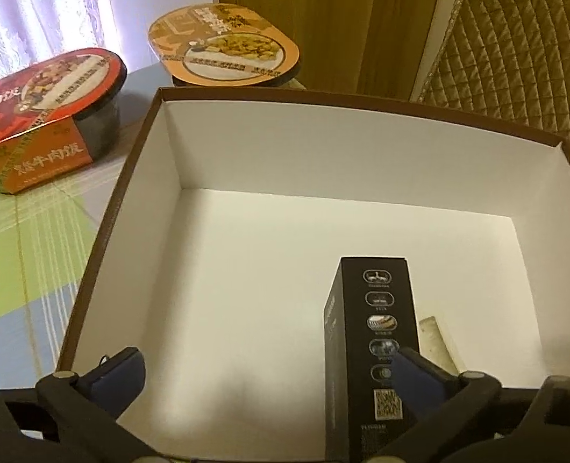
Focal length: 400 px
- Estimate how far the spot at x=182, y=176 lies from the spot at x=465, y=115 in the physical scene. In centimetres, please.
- 24.9 cm
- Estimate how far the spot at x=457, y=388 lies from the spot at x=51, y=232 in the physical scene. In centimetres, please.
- 36.6 cm
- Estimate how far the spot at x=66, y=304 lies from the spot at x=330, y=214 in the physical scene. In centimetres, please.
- 24.5 cm
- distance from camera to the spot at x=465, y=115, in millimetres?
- 284 mm
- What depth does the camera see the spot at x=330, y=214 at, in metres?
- 0.362 m
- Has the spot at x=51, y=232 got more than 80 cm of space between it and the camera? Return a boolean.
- False
